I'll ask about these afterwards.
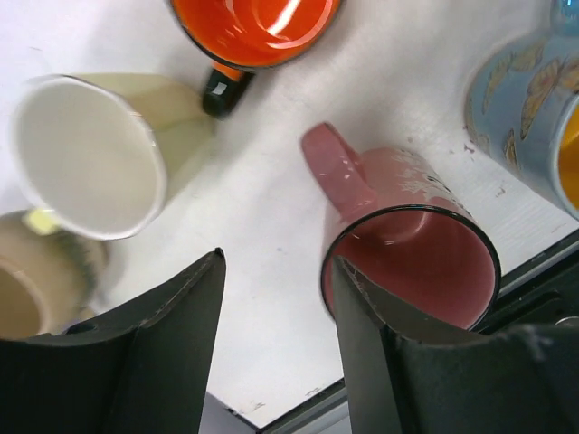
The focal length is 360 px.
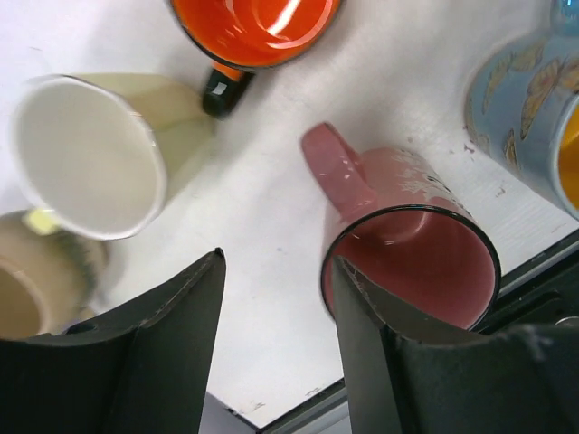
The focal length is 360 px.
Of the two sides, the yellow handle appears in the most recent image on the left.
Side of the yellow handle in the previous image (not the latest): left.
